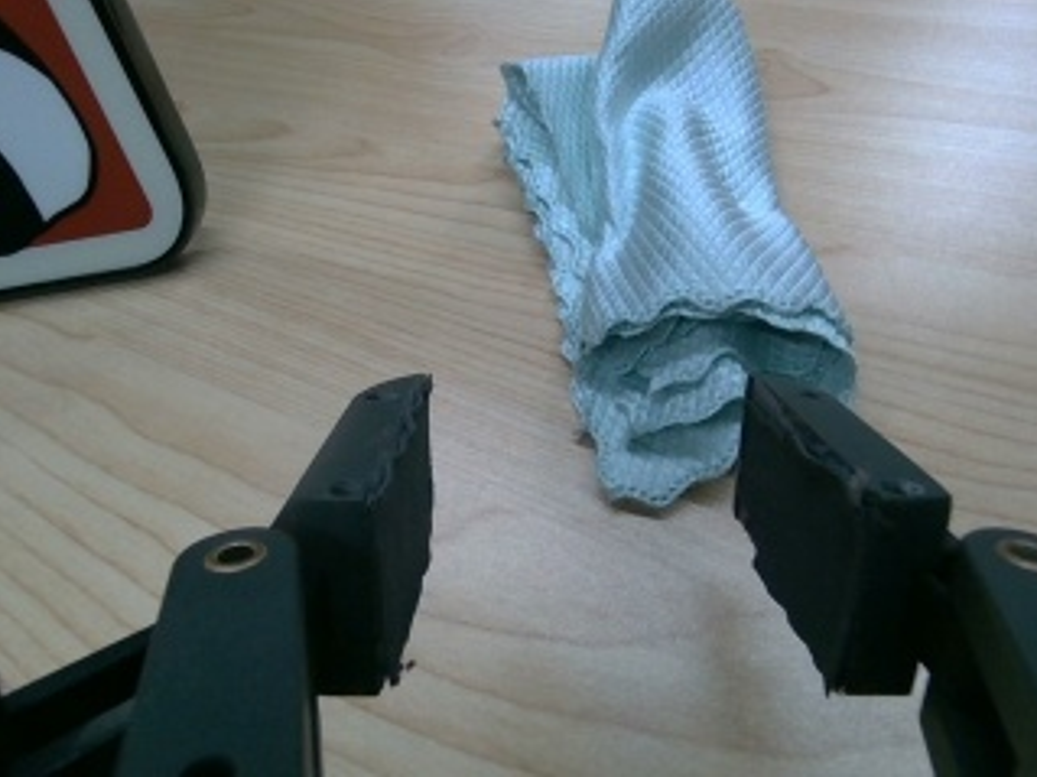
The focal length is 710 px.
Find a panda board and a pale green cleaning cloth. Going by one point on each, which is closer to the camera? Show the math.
Panda board: at (24, 180), depth ≈ 18.8 cm
Pale green cleaning cloth: at (700, 307), depth ≈ 13.9 cm
Compare the depths: 13.9 < 18.8
Closer: pale green cleaning cloth
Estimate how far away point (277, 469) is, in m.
0.17
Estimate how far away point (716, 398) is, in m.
0.14
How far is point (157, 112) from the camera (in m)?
0.18
